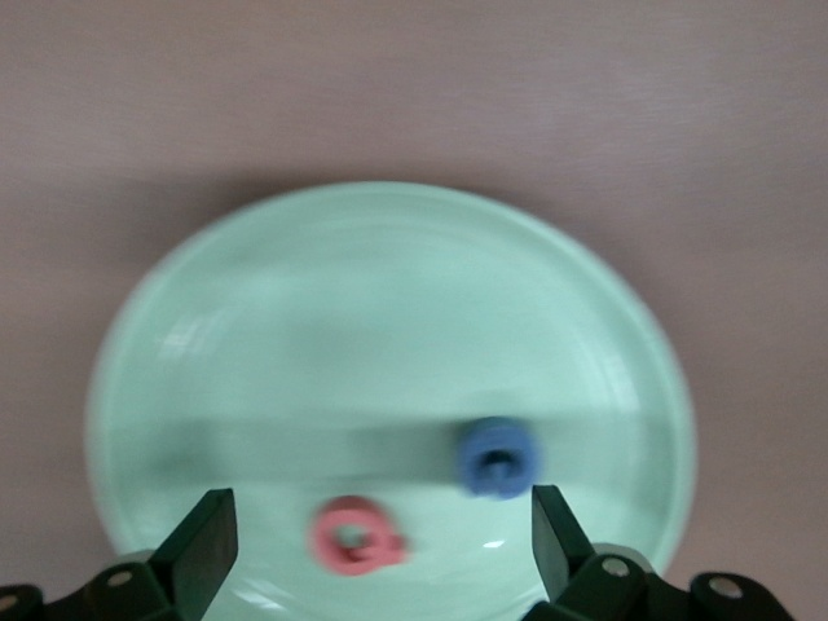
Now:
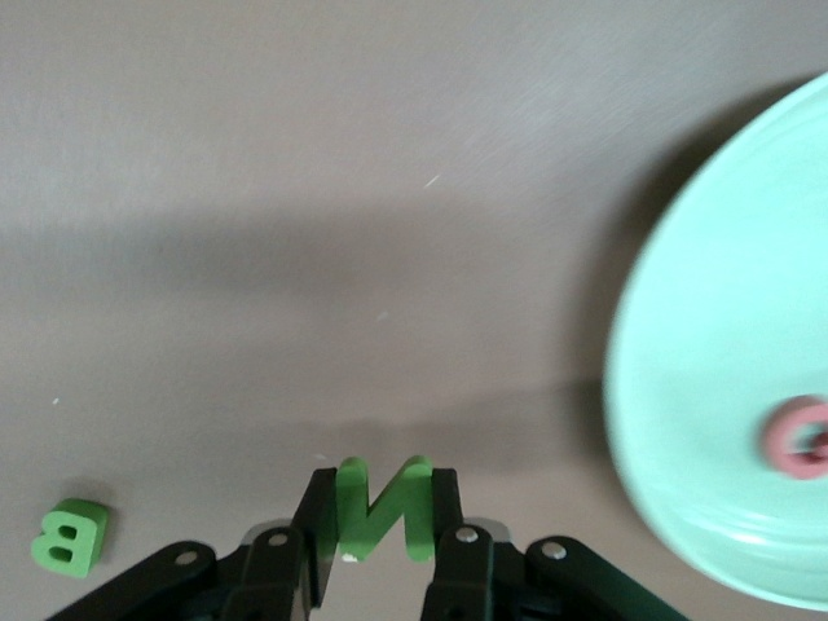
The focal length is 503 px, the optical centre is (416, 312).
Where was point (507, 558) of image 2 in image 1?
on the gripper
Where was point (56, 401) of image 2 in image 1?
out of view
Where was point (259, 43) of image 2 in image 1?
out of view
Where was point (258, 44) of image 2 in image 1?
out of view
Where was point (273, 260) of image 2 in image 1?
out of view
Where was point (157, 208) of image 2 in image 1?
out of view
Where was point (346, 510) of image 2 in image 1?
moved
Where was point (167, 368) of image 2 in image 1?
out of view
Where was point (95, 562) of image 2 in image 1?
out of view
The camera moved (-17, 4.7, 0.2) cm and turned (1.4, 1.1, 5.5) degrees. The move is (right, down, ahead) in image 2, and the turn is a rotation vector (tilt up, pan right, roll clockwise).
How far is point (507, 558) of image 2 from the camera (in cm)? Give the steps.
Same point in image 1: it moves with the camera, so can't triangulate
Depth: about 11.5 cm
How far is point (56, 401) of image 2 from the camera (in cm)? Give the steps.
Same point in image 1: out of view, so can't triangulate
Depth: about 19.9 cm
